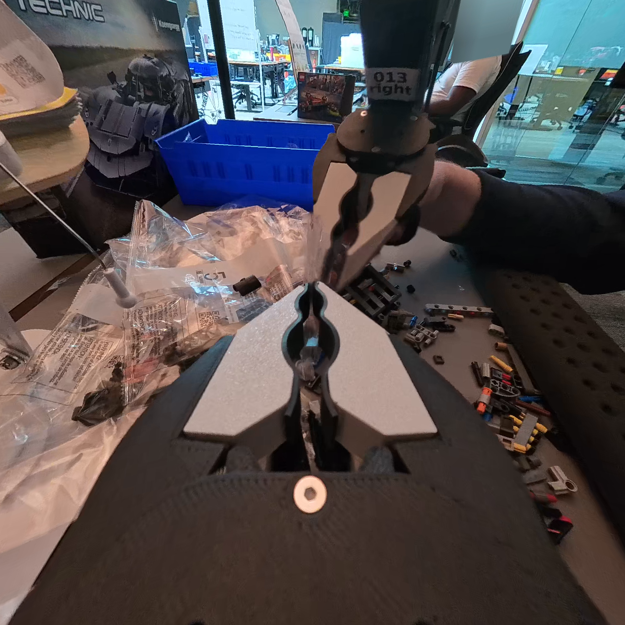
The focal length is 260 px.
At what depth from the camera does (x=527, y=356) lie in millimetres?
242

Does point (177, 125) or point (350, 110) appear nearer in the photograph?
point (177, 125)

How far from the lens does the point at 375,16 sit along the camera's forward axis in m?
0.151

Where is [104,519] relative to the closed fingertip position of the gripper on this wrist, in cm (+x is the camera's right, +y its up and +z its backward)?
(-3.9, -5.4, 10.2)

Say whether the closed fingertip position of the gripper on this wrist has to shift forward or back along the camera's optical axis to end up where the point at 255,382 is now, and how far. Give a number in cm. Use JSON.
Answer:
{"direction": "back", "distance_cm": 7.5}

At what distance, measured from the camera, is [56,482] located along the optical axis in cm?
16.7

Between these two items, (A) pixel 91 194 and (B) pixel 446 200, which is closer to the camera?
(B) pixel 446 200

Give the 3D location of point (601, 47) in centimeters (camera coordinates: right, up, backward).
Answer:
(302.1, 277.6, -274.2)

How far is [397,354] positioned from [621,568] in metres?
0.212

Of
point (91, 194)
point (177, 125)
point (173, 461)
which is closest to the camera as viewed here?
point (173, 461)

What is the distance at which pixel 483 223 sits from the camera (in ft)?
1.008

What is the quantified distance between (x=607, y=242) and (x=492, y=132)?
4.605 m

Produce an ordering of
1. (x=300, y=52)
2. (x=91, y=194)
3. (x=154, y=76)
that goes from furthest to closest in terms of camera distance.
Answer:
(x=300, y=52) > (x=154, y=76) > (x=91, y=194)

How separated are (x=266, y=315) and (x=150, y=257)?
0.728 ft

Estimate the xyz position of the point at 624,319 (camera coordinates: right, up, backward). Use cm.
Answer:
(167.9, -3.8, -141.3)

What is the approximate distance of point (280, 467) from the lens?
179 mm

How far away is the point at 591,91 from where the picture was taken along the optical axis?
10.663 ft

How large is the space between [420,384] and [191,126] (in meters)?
0.628

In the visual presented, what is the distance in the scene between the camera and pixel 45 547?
146 millimetres

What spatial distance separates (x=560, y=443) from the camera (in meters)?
0.197

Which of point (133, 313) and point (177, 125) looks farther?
point (177, 125)

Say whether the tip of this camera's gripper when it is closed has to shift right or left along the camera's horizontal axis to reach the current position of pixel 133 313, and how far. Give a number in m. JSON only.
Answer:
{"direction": "left", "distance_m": 0.148}

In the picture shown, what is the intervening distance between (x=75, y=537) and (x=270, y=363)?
2.07 inches

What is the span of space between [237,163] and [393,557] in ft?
1.600

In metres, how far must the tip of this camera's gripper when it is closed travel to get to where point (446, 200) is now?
0.236

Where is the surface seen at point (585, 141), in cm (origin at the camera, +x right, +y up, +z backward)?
(349.2, 219.3, -335.5)

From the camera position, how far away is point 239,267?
278mm
